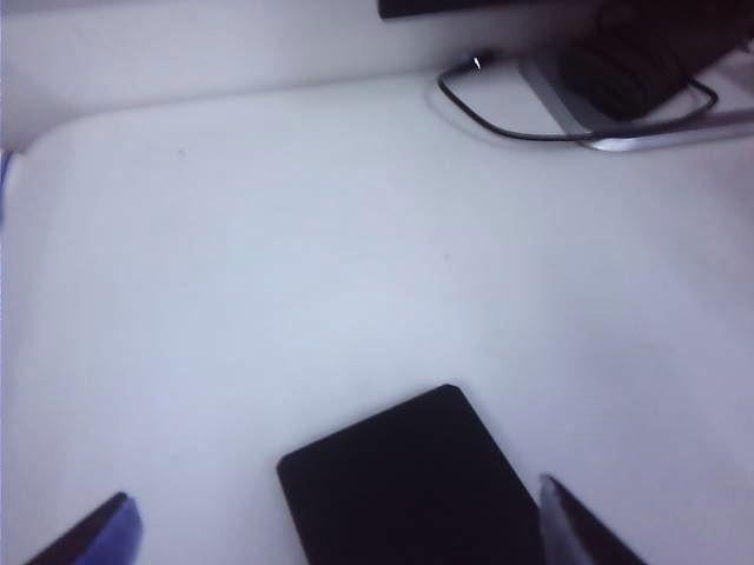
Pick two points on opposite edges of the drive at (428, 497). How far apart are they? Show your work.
Actual span ~ 8.2 cm
Edges: (300, 543), (511, 468)
Span in pixels = sqrt((511 - 300)**2 + (543 - 468)**2) = 224 px
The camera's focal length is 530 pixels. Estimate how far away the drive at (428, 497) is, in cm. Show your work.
Distance = focal length * actual span / span in pixels = 530 * 8.2 / 224 = 19.4 cm
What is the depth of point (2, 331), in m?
0.26
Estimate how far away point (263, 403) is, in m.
0.23
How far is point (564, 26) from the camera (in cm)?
42.5
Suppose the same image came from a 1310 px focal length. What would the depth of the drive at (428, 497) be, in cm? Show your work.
Distance = focal length * actual span / span in pixels = 1310 * 8.2 / 224 = 48.0 cm
